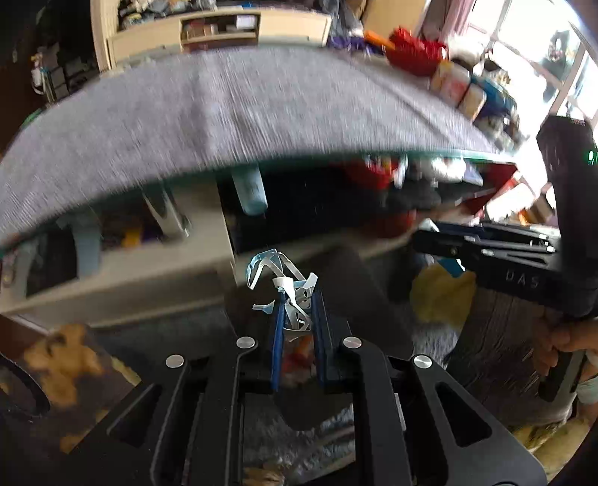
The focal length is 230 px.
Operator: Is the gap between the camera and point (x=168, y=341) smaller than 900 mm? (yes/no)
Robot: Yes
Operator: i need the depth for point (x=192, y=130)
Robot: 171 mm
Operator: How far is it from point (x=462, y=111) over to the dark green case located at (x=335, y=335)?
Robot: I can't find the dark green case in this picture.
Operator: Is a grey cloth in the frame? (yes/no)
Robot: Yes
